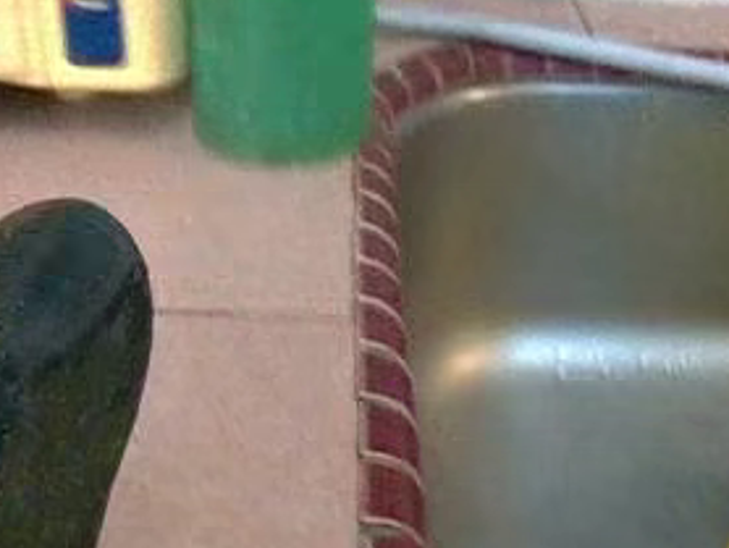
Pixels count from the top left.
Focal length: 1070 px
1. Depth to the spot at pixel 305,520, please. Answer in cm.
21.9 cm
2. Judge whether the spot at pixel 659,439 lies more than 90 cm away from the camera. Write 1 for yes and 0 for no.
0
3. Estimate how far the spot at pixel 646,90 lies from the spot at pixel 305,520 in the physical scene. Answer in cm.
27.9 cm
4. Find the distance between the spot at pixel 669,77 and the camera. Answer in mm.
431 mm
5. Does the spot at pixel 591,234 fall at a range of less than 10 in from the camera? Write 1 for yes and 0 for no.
0
